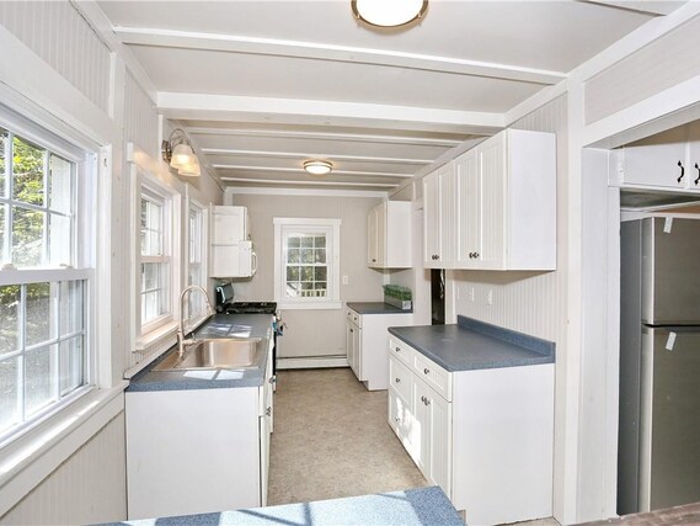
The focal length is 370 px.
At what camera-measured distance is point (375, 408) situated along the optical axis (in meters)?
3.74

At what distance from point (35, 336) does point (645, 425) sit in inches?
109

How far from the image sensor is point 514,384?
210 centimetres

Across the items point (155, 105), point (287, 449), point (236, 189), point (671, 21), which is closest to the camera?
point (671, 21)

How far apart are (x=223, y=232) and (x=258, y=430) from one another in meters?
2.68

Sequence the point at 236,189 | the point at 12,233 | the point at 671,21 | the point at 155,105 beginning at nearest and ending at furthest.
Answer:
1. the point at 12,233
2. the point at 671,21
3. the point at 155,105
4. the point at 236,189

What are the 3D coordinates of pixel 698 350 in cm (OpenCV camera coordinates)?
(185, 46, 191)

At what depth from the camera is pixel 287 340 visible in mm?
5103

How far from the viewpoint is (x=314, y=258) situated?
524 centimetres

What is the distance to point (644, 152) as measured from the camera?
77.7 inches

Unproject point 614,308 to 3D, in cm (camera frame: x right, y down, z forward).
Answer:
(142, 24, 195)

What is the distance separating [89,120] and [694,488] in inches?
132

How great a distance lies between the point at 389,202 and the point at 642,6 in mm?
3030

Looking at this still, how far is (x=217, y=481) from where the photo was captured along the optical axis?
1838 millimetres

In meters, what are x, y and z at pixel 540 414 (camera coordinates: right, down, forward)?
(1.10, 0.87, 2.12)

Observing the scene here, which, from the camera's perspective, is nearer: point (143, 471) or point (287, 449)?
point (143, 471)

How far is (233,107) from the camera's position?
235 cm

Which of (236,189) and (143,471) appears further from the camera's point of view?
(236,189)

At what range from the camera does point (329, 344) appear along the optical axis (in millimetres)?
5169

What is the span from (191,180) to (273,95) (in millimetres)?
1294

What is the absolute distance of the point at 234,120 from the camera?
8.11 ft

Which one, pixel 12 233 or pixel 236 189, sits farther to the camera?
pixel 236 189

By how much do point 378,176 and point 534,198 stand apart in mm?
2535
